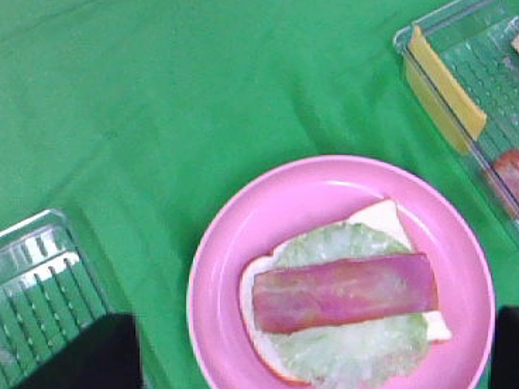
Input: If the gripper were to line up with the bacon strip located at (346, 291), would it shift left or right?
Output: right
Input: How far should the end effector advance along its axis to be level with the bacon strip located at (346, 291)?
Output: 12.4 inches
